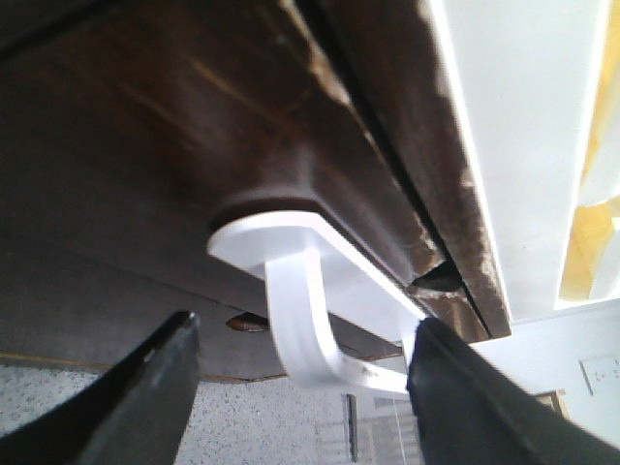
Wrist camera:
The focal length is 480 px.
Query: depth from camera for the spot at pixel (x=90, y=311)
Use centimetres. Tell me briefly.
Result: Looks like 16.1 cm.
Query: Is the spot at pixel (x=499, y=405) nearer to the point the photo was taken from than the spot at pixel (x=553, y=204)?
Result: Yep
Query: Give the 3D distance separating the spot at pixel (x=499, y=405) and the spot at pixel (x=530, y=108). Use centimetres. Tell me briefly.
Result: Estimated: 6.1 cm.
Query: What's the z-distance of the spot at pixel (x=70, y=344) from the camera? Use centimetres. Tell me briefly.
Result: Maybe 19.6 cm.
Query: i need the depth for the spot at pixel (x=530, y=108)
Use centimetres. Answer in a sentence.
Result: I'd estimate 10.3 cm.
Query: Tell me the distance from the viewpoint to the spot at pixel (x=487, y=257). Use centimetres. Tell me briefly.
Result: Looks like 16.2 cm.
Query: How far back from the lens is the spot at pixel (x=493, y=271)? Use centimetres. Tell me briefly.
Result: About 18.2 cm.
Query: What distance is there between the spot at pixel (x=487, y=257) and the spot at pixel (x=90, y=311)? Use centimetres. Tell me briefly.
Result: Around 13.5 cm.
